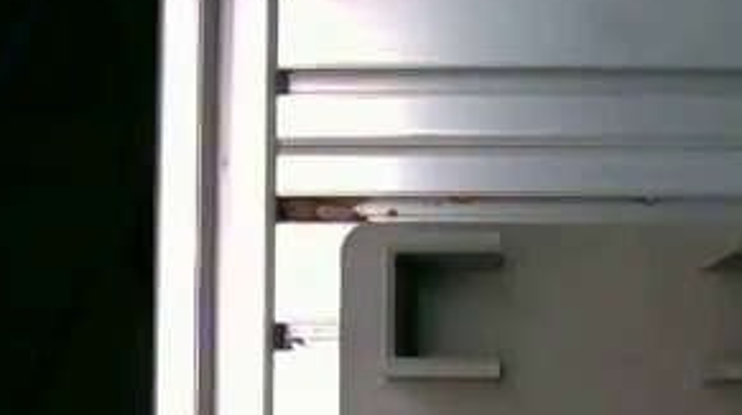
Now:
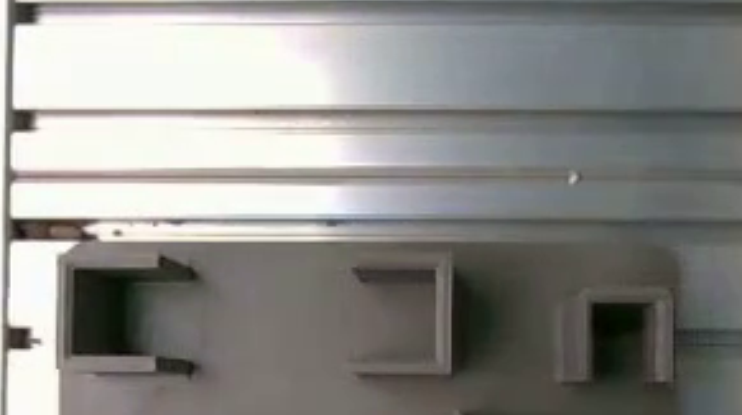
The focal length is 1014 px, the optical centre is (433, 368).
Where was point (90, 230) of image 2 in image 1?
[362, 210]
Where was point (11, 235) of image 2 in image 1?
[275, 215]
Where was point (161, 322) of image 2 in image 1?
[463, 317]
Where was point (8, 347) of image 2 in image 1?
[273, 347]
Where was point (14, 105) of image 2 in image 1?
[278, 64]
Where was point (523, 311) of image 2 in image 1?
out of view
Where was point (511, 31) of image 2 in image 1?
out of view
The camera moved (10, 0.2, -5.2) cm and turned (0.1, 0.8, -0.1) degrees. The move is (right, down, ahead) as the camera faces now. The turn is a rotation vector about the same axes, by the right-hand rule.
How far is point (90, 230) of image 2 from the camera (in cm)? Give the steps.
Match in image 1: (362, 210)
Lens distortion: small
Corrected for the turn = (362, 210) rotated by (-0.1, -0.8, 0.1) degrees = (348, 212)
Disparity in x = 348 − 90 = 258 px
Pixels from centre = 348 − 433 = -85 px
Depth = (focal length × move right − pixels from centre × move ahead) ÷ disparity = (1014 × 10 − (-85) × (-5.2)) ÷ 258 = (10140 − 442) ÷ 258 = 9698 ÷ 258 = 37.6 cm
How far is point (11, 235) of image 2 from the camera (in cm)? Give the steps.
Match in image 1: (275, 215)
Lens distortion: small
Corrected for the turn = (275, 215) rotated by (-0.1, -0.8, 0.1) degrees = (261, 216)
Disparity in x = 261 − 11 = 250 px
Pixels from centre = 261 − 433 = -172 px
Depth = (focal length × move right − pixels from centre × move ahead) ÷ disparity = (1014 × 10 − (-172) × (-5.2)) ÷ 250 = (10140 − 894.4) ÷ 250 = 9245.6 ÷ 250 = 37.0 cm
